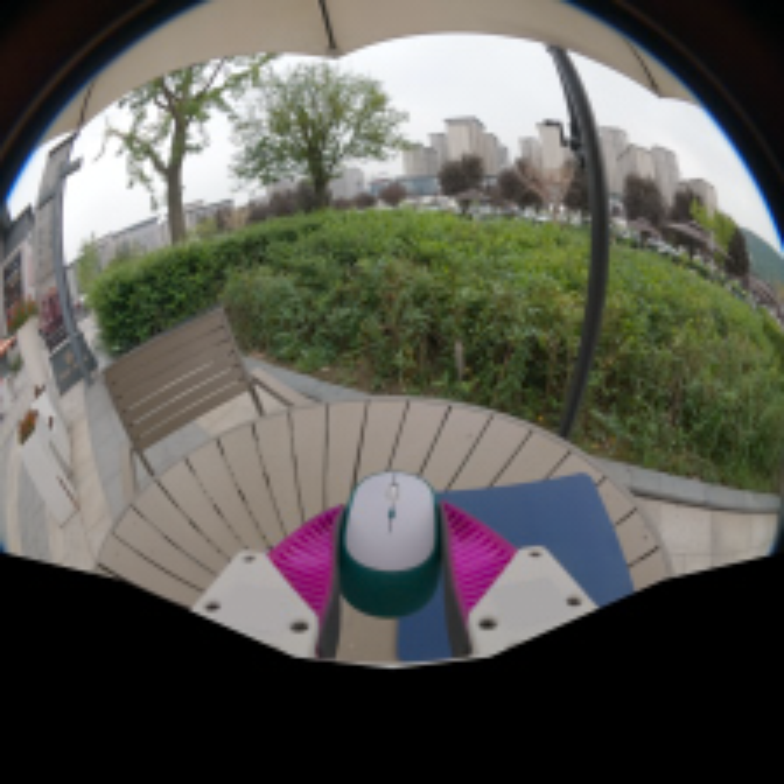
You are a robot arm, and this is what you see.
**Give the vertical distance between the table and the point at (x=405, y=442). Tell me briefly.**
Measured up from the table, the point at (x=405, y=442) is at 0 millimeters.

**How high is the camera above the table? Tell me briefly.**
The lens's height over the table is 305 millimeters.

